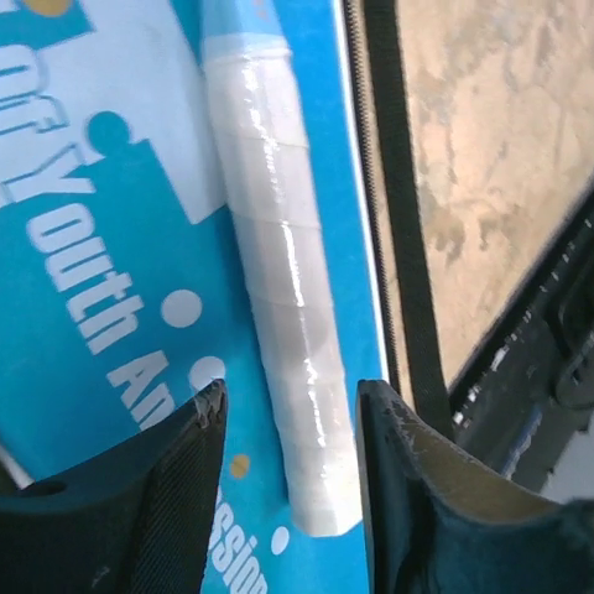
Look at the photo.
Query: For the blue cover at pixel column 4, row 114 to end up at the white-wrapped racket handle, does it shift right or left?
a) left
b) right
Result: b)
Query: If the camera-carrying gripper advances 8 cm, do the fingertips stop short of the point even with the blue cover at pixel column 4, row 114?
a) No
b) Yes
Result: a)
